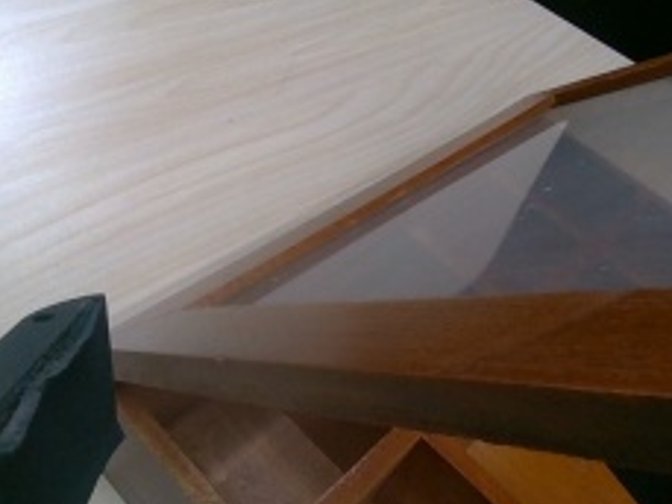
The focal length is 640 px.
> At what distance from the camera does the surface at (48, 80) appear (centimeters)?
Somewhere near 32.6 centimeters.
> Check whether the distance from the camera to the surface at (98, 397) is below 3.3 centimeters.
no
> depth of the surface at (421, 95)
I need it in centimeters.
I'd say 42.1 centimeters.
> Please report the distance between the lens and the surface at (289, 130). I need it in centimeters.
That's 35.5 centimeters.
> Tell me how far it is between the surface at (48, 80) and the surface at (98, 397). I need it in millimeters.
Estimated: 291 millimeters.
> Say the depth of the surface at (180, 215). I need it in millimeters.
Close to 287 millimeters.
